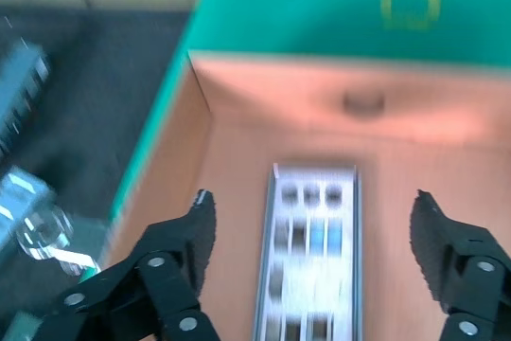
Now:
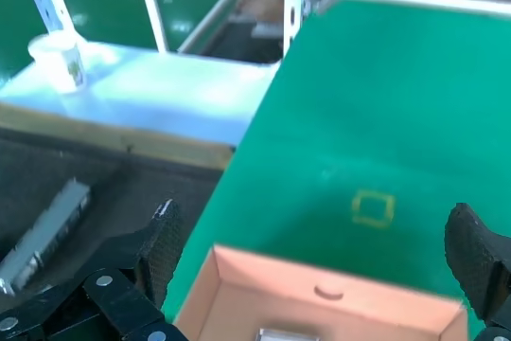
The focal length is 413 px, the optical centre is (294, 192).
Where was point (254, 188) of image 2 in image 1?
[244, 2]
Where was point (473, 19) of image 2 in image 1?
out of view
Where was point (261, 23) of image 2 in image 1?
out of view
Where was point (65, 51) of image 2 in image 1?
out of view
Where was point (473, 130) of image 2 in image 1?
out of view
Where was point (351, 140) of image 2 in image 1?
out of view
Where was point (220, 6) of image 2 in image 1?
out of view
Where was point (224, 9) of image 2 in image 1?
out of view
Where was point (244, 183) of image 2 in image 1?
out of view
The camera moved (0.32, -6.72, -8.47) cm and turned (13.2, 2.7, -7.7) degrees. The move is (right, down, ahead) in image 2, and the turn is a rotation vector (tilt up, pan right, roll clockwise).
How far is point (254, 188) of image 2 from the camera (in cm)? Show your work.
Match in image 1: (244, 2)
Lens distortion: small
Without the rotation = (244, 2) rotated by (-13.2, -2.7, 7.7) degrees = (247, 101)
Parallax in y = 101 - 188 = -87 px
Pixels from centre = 101 - 192 = -91 px
Depth = (focal length · move down - pixels from centre · move ahead) / parallax = (413 · (-6.72) - (-91) · (-8.47)) / (-87) = (-2775.36 - 770.77) / (-87) = -3546.13 / (-87) = 40.8 cm
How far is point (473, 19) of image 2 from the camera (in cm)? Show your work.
Match in image 1: out of view, so can't triangulate
Estimated depth ≈ 64.4 cm
